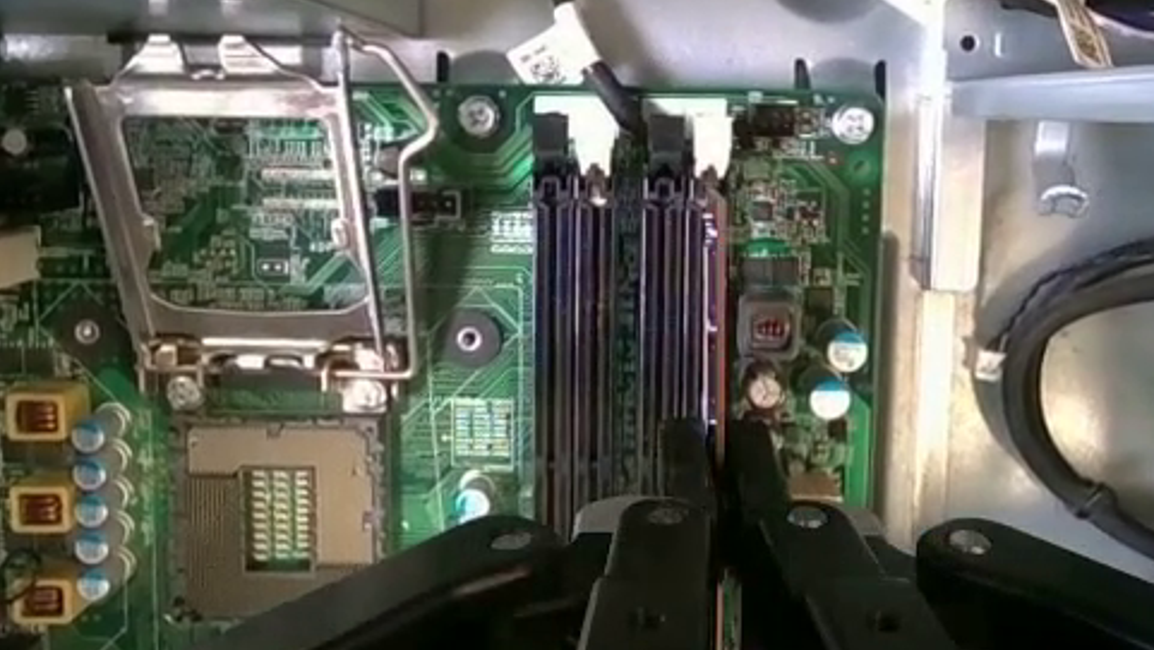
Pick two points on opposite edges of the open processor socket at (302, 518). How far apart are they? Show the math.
Physical size ≈ 4.1 cm
Opposite edges: (175, 522), (381, 516)
Size in pixels = √((381 - 175)² + (522 - 516)²) = 206 px
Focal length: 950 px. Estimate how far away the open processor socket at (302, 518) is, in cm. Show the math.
Depth = focal length · physical size / size in pixels = 950 · 4.1 / 206 = 18.9 cm
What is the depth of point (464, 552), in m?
0.105
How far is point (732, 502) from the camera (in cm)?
13.6
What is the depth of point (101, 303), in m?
0.182
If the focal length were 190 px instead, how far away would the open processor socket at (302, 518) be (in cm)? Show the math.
Depth = focal length · physical size / size in pixels = 190 · 4.1 / 206 = 3.8 cm
